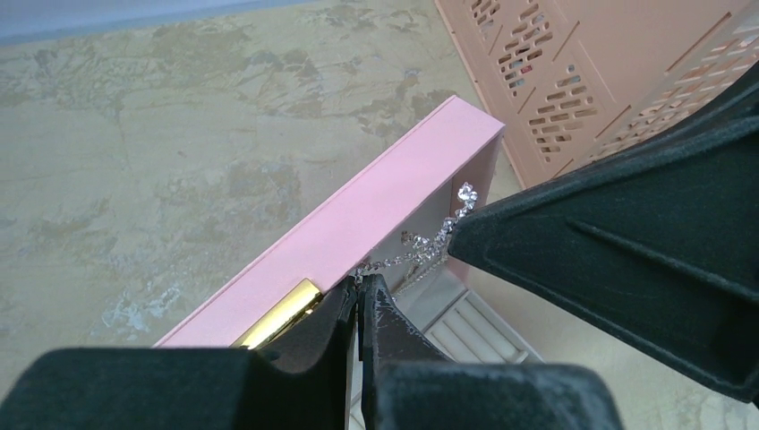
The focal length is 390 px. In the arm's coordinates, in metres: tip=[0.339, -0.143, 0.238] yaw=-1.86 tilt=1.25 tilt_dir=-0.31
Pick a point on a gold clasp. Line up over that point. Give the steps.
Gold clasp: at (279, 313)
Going straight down, the gripper lands at: (365, 283)
Gap right in the image ≈ -0.026 m
Gap up in the image ≈ -0.016 m
Image right, in the arm's axes = (cos(yaw), sin(yaw)) = (cos(-1.86), sin(-1.86)) = (-0.285, -0.958)
Image up, in the arm's axes = (-sin(yaw), cos(yaw)) = (0.958, -0.285)
Move = gap right · image right + gap up · image up = -0.026 · (-0.285, -0.958) + (-0.016) · (0.958, -0.285) = (-0.008, 0.029) m
New position = tip + move = (0.339, -0.143) + (-0.008, 0.029) = (0.331, -0.114) m
Distance to move = √((-0.008)² + 0.029²) = 0.030 m
Lined up before moving (within 0.02 m)? 0.030 ≥ 0.02, so no
